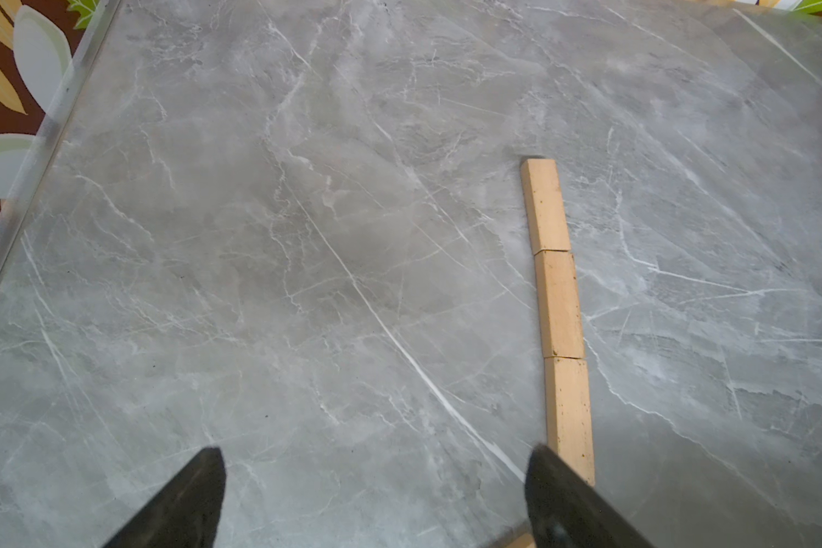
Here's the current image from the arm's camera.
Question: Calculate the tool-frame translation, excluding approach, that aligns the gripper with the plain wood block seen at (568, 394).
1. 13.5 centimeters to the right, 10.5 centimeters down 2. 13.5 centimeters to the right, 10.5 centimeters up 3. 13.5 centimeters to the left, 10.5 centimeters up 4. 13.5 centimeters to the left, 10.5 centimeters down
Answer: 1.

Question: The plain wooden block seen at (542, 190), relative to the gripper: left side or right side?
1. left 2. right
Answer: 2.

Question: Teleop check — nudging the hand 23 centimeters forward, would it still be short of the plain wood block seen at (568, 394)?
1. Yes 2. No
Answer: 2.

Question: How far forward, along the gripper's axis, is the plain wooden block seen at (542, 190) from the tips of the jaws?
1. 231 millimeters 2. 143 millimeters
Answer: 1.

